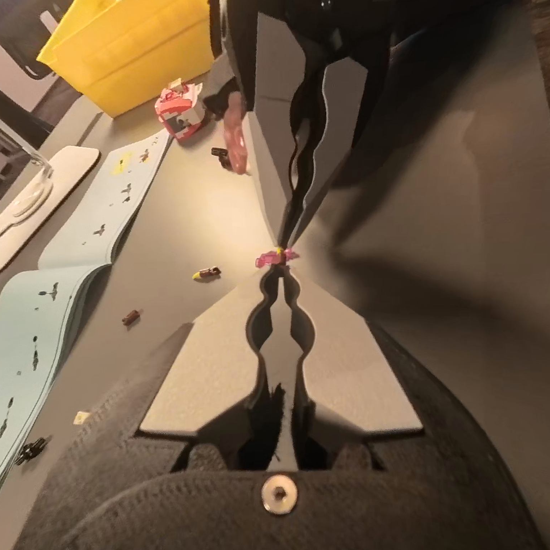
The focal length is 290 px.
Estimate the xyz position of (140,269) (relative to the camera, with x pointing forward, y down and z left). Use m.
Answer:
(0.262, -0.003, 0.120)

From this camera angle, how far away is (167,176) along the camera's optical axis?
325 millimetres

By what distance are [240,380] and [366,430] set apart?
0.107 ft

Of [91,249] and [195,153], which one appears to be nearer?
[91,249]

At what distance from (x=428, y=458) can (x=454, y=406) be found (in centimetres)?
1.7

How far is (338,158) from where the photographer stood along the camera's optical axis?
159 millimetres

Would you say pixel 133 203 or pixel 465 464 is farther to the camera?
pixel 133 203

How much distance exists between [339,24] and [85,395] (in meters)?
0.278

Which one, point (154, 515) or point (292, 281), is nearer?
point (154, 515)

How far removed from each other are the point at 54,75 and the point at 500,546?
556.3cm

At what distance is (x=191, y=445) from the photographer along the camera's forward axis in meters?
0.060

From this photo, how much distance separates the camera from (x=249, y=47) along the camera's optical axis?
0.138 m

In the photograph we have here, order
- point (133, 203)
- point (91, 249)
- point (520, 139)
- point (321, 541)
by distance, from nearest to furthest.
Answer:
point (321, 541), point (520, 139), point (91, 249), point (133, 203)

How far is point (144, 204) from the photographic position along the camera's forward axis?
0.316 meters

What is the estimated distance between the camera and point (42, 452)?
7.83 inches

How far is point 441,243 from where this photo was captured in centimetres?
15.6

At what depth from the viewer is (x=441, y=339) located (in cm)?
13.2

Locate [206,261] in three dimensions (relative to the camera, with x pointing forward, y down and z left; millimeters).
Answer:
(229, -9, 53)

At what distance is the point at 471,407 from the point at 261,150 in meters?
0.148

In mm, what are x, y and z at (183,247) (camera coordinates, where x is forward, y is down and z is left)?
(251, -21, 78)

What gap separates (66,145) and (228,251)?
1.645ft

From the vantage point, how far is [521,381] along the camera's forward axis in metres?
0.111

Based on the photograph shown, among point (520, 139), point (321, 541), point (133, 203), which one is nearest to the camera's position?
point (321, 541)
